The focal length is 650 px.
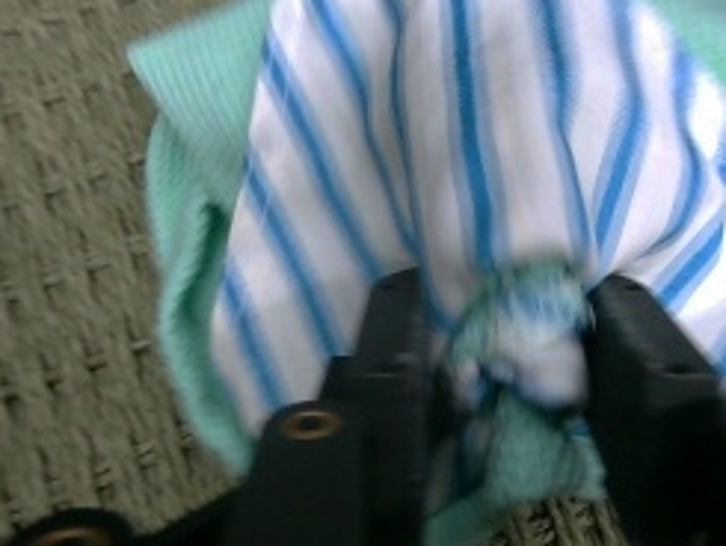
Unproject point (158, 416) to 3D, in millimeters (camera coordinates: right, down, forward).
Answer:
(-49, 35, 163)

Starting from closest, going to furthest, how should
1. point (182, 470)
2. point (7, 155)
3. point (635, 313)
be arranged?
point (635, 313) → point (182, 470) → point (7, 155)

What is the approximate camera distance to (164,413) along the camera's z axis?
6.41 inches

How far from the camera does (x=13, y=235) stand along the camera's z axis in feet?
0.59

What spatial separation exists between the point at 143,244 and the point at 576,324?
0.12 m

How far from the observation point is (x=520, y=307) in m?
0.09

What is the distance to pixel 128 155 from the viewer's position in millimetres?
182

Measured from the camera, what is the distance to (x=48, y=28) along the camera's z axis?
0.641 ft

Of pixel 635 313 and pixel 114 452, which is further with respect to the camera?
pixel 114 452

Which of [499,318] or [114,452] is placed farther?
[114,452]

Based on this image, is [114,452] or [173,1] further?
[173,1]

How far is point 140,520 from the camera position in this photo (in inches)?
6.19

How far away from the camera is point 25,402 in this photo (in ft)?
0.55

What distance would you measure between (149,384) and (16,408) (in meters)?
0.03

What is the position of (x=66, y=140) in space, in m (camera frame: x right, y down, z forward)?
(-0.079, -0.036, 0.185)

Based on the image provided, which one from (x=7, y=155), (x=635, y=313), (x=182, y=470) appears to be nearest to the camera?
(x=635, y=313)

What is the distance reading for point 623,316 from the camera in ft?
0.27

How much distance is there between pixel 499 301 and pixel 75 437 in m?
0.12

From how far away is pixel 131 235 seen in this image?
0.577 feet

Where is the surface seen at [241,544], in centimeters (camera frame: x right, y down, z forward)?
(-1.0, 2.2, 5.4)

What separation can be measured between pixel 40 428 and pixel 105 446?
0.02 m
